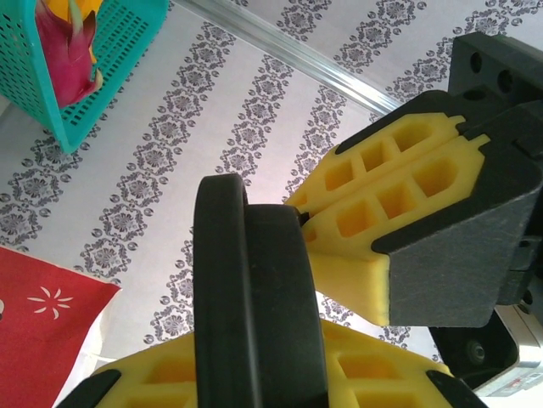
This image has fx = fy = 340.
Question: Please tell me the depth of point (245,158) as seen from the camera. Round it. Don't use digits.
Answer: sixty-three centimetres

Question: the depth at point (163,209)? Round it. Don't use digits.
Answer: fifty-five centimetres

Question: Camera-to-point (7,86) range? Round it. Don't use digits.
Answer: forty centimetres

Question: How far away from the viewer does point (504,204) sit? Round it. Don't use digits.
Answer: seven centimetres

